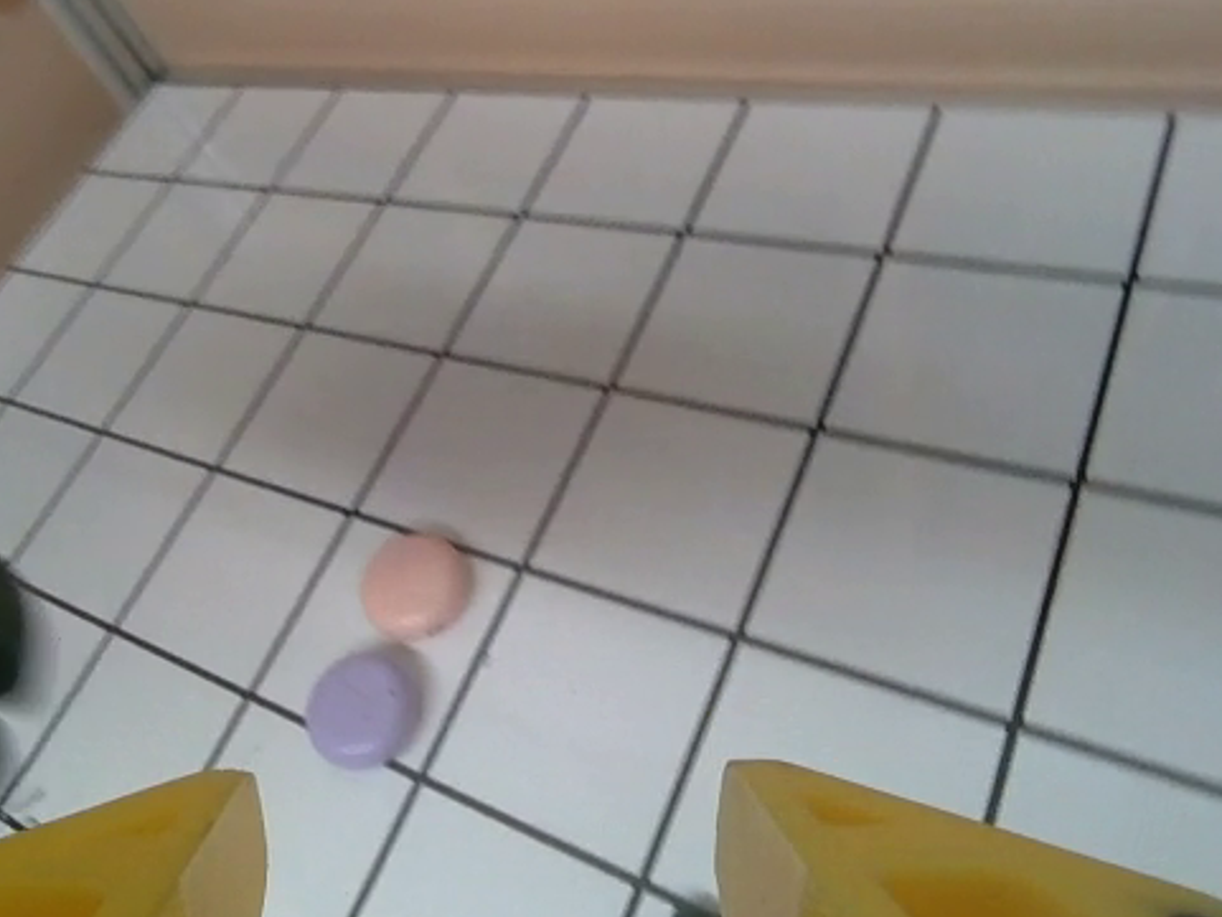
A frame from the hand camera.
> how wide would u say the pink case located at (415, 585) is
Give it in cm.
5.1 centimeters.
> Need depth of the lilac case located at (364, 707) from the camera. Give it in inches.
16.4 inches.
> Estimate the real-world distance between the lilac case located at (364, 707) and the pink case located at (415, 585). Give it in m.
0.057 meters.
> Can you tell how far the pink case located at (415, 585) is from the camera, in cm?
44.2 centimeters.
